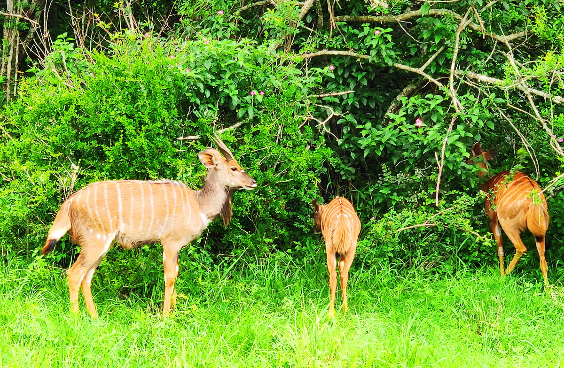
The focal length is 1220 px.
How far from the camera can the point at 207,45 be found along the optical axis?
9.60m

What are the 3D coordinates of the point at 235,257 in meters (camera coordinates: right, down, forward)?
(-0.40, 0.63, 10.48)

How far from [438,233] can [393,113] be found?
1.21 metres

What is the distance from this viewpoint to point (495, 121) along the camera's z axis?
11.3 meters

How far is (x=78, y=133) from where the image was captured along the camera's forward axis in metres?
9.41

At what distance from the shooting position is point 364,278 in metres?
10.1

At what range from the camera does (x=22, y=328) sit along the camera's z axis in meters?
7.57

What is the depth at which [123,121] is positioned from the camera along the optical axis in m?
8.69

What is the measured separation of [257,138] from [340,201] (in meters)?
0.88

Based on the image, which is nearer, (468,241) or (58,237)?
(58,237)

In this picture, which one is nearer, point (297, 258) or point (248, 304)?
point (248, 304)

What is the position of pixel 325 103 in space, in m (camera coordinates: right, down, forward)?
(0.42, -0.77, 11.57)

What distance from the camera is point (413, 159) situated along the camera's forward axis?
1071 cm

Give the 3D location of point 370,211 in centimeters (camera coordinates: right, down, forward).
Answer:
(84, 26, 1162)

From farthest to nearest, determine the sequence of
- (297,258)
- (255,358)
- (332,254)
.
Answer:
(297,258) > (332,254) > (255,358)

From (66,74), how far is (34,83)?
0.28 meters

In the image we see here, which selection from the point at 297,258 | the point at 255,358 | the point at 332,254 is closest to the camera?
the point at 255,358

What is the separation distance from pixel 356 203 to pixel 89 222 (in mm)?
4563

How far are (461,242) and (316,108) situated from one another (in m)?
1.85

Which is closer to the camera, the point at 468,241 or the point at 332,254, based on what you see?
the point at 332,254

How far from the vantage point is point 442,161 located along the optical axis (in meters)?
9.54

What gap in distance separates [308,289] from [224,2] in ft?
10.7

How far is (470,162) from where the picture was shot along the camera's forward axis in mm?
10625
